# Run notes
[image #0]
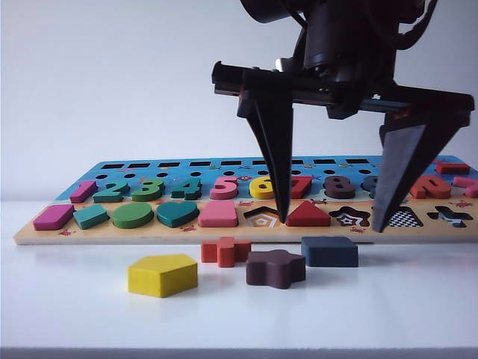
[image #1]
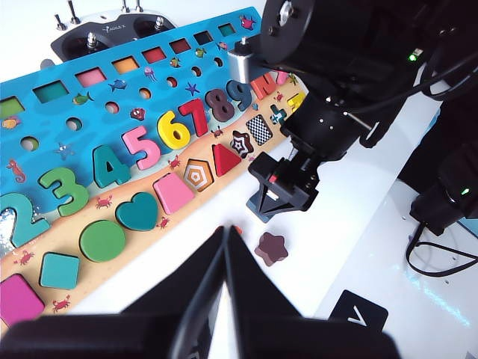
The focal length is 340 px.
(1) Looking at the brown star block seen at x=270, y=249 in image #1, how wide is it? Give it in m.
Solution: 0.035 m
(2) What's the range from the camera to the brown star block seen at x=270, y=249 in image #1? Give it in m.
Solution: 0.362 m
